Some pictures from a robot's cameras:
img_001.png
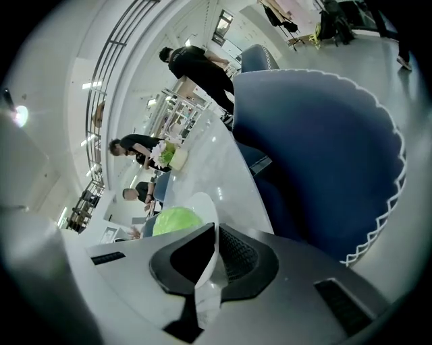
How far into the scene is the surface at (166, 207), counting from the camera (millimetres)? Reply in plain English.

The range from the camera to the surface at (166, 207) is 587 mm.

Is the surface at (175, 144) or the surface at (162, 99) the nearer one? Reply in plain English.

Looking at the surface at (175, 144) and the surface at (162, 99), the camera sits closer to the surface at (175, 144).

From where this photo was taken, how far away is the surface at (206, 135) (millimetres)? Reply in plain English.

The camera sees the surface at (206, 135) at a depth of 406 mm.

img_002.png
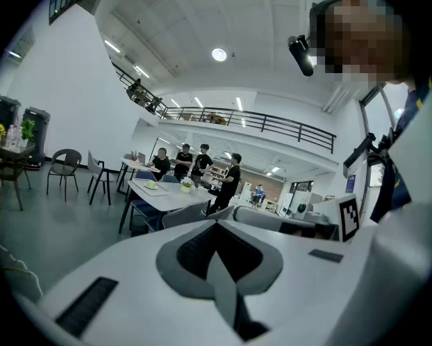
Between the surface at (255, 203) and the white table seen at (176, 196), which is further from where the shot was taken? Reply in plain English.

Depth comparison of the white table seen at (176, 196) and the surface at (255, 203): the farther is the surface at (255, 203).

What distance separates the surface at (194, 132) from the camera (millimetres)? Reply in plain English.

The image puts the surface at (194, 132) at a depth of 4059 mm.

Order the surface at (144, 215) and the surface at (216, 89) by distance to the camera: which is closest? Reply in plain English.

Between the surface at (144, 215) and the surface at (216, 89), the lens is nearest to the surface at (144, 215).

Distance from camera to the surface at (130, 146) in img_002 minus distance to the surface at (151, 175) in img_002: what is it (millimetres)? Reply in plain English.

The surface at (130, 146) in img_002 is more remote from the camera than the surface at (151, 175) in img_002 by 3589 mm.

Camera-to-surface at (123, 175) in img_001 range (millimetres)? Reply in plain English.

The distance from the camera to the surface at (123, 175) in img_001 is 4550 mm.

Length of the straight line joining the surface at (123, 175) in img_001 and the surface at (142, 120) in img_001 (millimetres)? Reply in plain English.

The straight-line distance between the surface at (123, 175) in img_001 and the surface at (142, 120) in img_001 is 4274 mm.

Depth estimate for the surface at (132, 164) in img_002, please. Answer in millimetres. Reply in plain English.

The image puts the surface at (132, 164) in img_002 at a depth of 1725 mm.

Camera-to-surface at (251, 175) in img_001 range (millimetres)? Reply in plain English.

In camera coordinates, the surface at (251, 175) in img_001 has a depth of 161 mm.

